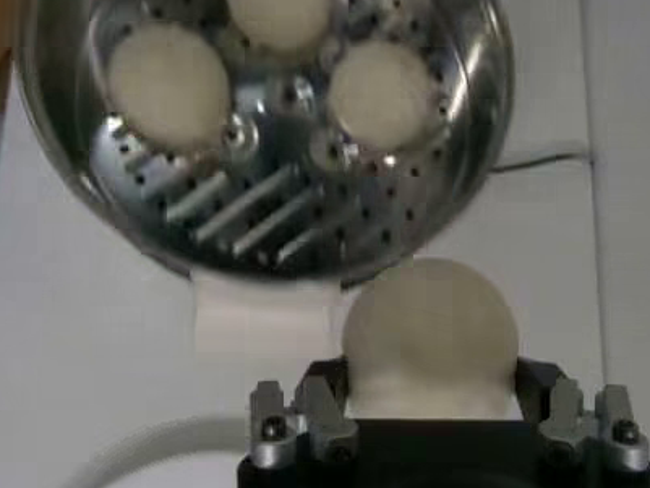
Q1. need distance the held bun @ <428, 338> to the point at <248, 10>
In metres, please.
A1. 0.279

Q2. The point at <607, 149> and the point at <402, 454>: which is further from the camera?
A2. point at <607, 149>

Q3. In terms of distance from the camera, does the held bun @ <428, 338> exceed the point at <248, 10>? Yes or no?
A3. no

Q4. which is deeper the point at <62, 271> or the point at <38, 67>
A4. point at <62, 271>

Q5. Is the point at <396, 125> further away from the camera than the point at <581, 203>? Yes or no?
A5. no

